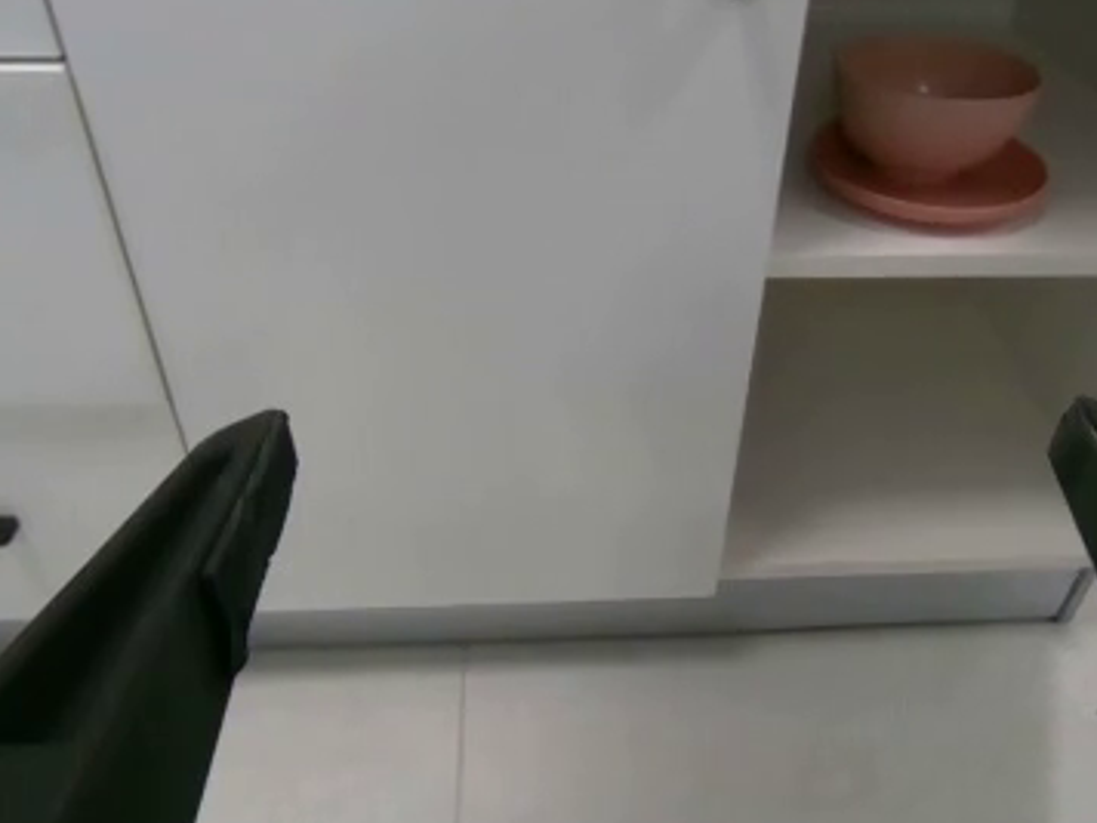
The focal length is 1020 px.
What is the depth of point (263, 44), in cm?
52.7
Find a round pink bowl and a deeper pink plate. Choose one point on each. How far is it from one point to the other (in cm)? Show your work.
Round pink bowl: at (932, 118), depth ≈ 67.4 cm
Deeper pink plate: at (993, 195), depth ≈ 69.9 cm
Gap in the image plane ≈ 6.6 cm
Depth gap = 69.9 - 67.4 = 2.5 cm
Distance = √(gap in the image plane² + depth gap²) = √(6.6² + 2.5²) = 7.1 cm
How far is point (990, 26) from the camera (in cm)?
103.8
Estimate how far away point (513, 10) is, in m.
0.527
